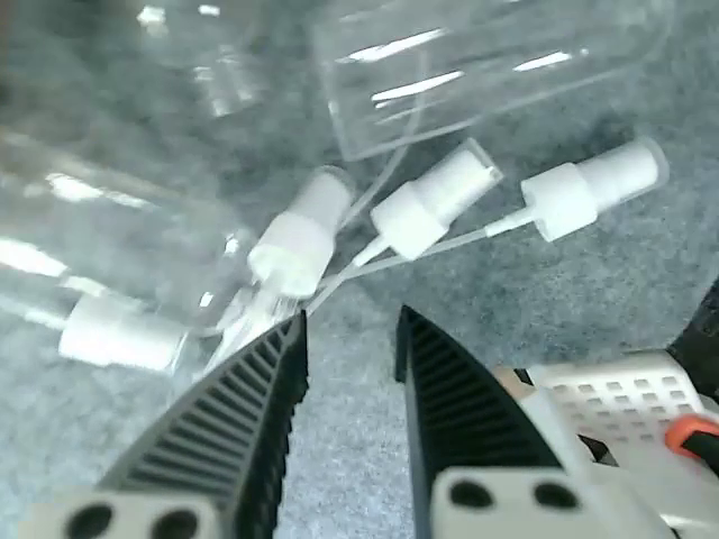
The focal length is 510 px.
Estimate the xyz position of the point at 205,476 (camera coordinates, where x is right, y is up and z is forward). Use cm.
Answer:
(-2.5, -3.3, 8.2)

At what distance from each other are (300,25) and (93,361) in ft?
0.489

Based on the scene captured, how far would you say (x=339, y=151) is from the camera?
18.5 cm

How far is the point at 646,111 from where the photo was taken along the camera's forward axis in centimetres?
17.7

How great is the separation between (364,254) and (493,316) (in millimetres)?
61

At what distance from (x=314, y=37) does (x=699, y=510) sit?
0.212 m

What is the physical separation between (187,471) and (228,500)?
0.010m

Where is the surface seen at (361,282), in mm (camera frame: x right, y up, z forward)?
(1, -4, 204)

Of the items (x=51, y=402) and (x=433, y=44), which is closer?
(x=433, y=44)

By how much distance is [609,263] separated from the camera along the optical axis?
0.647ft

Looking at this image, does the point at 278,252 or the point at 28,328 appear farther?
the point at 28,328

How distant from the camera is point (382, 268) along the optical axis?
0.660ft

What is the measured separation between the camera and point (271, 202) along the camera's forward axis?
193 millimetres

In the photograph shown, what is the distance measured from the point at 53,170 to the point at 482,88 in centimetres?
16.1

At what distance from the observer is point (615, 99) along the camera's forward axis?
17.6cm

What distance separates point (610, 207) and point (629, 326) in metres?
0.061

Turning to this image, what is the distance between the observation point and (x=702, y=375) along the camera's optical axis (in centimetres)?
21.1

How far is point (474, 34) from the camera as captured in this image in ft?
0.559

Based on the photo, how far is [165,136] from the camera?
18.6 cm

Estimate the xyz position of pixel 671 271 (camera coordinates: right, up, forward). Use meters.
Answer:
(0.122, 0.000, 0.197)
